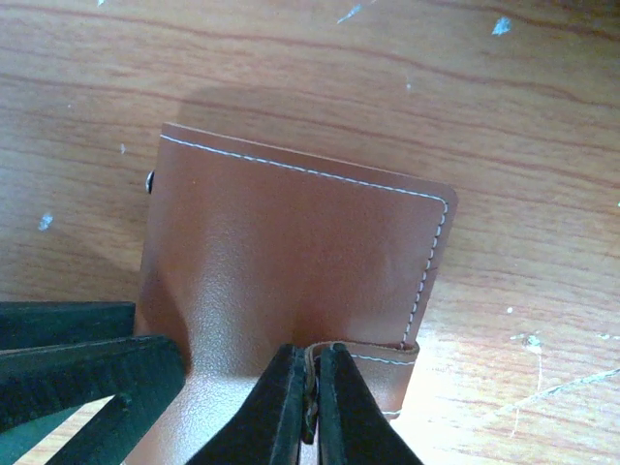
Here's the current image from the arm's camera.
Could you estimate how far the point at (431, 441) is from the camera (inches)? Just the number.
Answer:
4.8
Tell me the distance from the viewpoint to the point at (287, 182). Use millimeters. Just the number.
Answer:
97
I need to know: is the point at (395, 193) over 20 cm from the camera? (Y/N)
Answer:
N
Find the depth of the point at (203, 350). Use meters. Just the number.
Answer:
0.106
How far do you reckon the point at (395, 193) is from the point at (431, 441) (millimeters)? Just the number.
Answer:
83
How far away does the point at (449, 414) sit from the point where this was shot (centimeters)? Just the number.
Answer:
12.0
